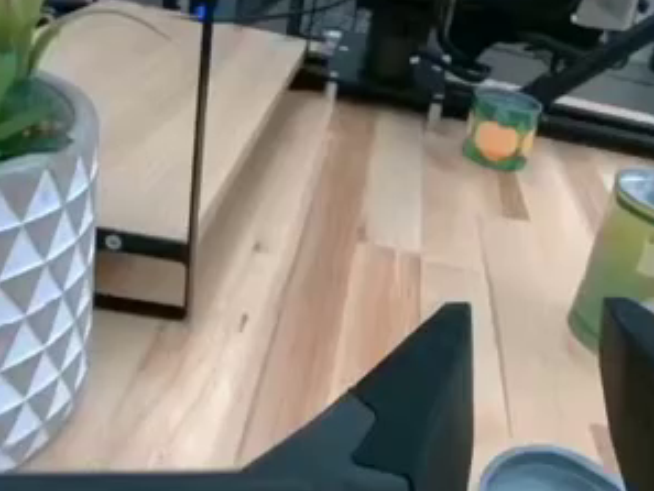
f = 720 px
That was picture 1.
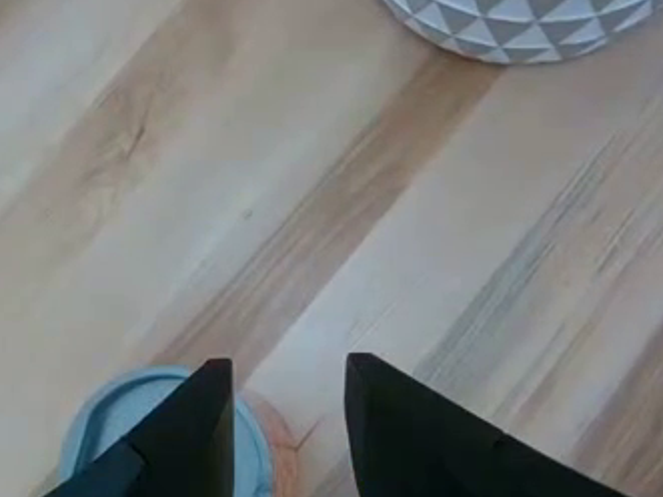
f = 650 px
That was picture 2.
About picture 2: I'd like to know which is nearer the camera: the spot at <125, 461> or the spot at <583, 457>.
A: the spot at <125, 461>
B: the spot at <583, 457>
A
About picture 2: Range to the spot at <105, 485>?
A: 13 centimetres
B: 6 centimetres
B
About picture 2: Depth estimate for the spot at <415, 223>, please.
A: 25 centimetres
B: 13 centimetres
A
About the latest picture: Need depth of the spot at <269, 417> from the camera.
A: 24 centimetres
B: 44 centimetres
A
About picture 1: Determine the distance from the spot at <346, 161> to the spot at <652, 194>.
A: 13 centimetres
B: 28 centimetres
B
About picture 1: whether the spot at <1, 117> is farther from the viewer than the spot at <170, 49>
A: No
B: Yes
A
